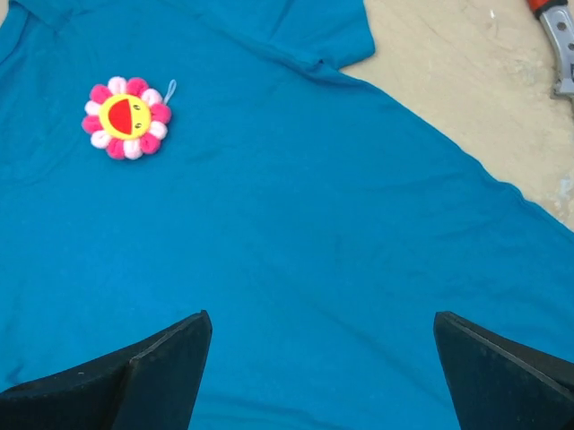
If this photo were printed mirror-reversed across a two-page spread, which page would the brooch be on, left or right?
right
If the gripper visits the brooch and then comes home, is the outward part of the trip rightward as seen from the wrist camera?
no
